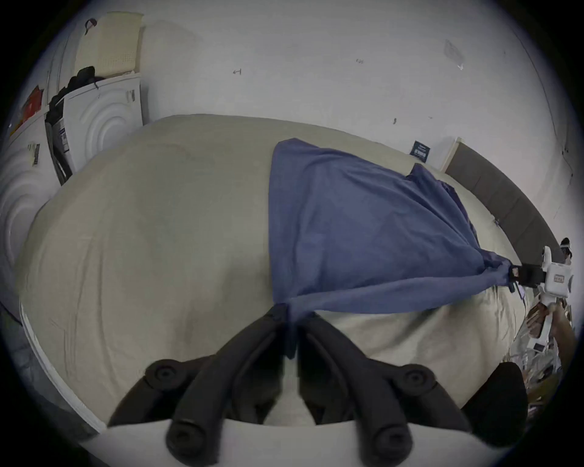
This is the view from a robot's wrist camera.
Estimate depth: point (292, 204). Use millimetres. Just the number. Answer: 262
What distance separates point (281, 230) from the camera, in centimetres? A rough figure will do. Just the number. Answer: 22
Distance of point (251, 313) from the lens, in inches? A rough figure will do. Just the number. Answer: 6
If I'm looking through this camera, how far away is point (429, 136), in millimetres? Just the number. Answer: 862
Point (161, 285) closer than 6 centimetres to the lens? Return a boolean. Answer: false
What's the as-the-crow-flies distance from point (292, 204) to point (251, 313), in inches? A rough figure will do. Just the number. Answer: 7
